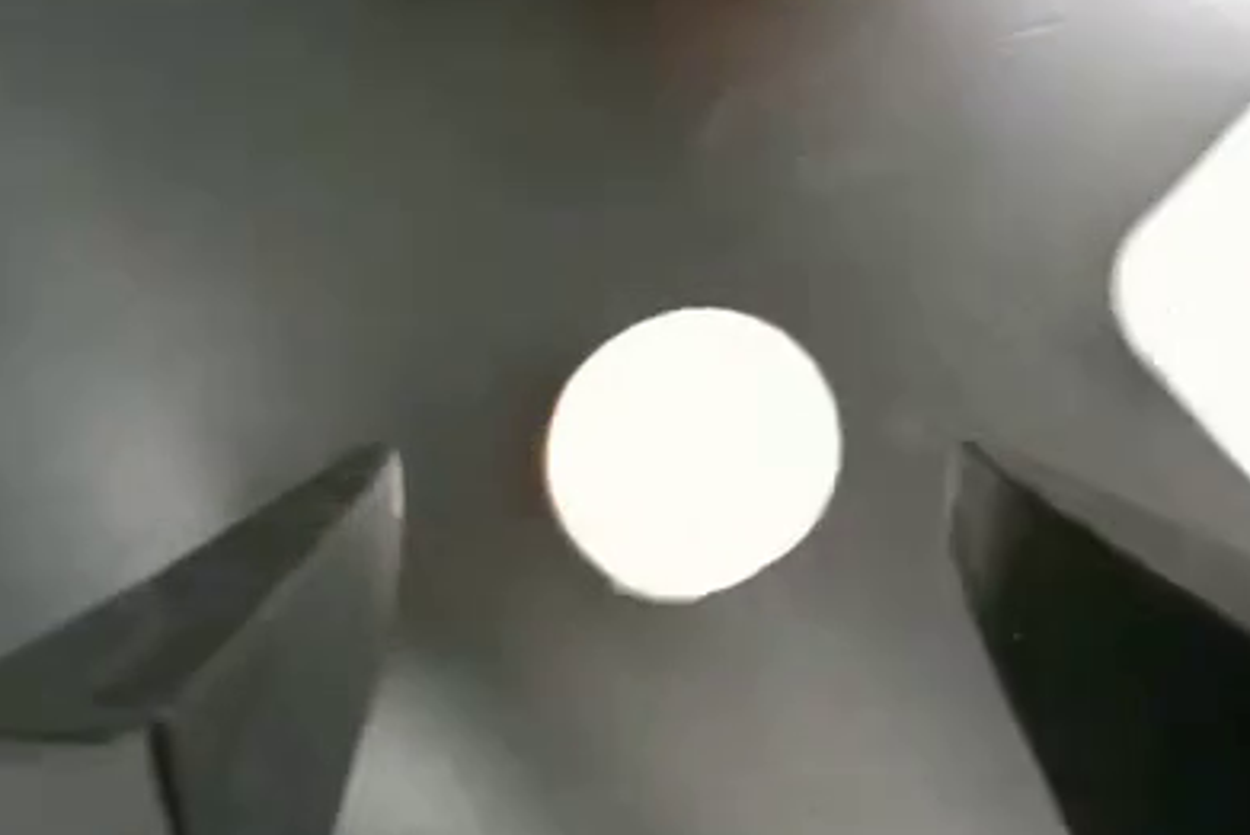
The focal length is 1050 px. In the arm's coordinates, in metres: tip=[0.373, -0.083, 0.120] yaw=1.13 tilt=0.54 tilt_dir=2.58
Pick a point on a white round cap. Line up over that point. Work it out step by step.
White round cap: pixel (692, 433)
Going straight down, the gripper lands at: (636, 498)
Error right in the picture ≈ 0.009 m
Error up in the picture ≈ 0.011 m
Picture right, in the arm's axes = (cos(yaw), sin(yaw)) = (cos(1.13), sin(1.13)) = (0.427, 0.904)
Picture up, in the arm's axes = (-sin(yaw), cos(yaw)) = (-0.904, 0.427)
Move = error right × picture right + error up × picture up = 0.009 × (0.427, 0.904) + 0.011 × (-0.904, 0.427) = (-0.006, 0.013) m
Goal = tip + move = (0.373, -0.083) + (-0.006, 0.013) = (0.367, -0.070) m
Length of the move = √((-0.006)² + 0.013²) = 0.014 m
Lined up before the move (within 0.02 m)? 0.014 < 0.02, so yes
